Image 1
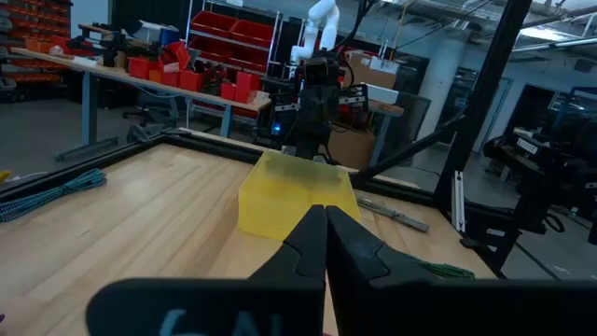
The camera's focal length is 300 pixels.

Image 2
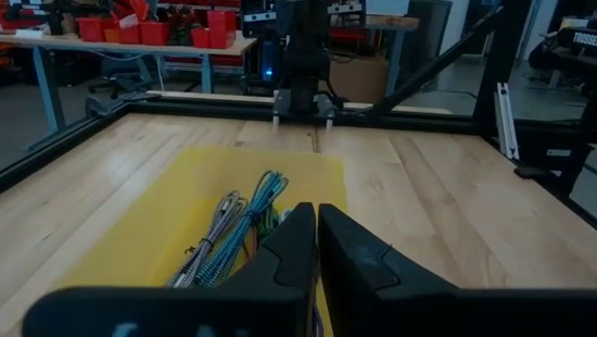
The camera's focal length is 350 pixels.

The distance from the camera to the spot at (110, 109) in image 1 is 3923 millimetres.
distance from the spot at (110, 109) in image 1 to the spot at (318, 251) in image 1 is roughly 4670 millimetres
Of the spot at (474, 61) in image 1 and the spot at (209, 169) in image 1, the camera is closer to the spot at (209, 169) in image 1.
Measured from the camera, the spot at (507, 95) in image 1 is 5171 millimetres away.
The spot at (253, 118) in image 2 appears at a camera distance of 722 millimetres.
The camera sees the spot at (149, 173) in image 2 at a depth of 487 millimetres.
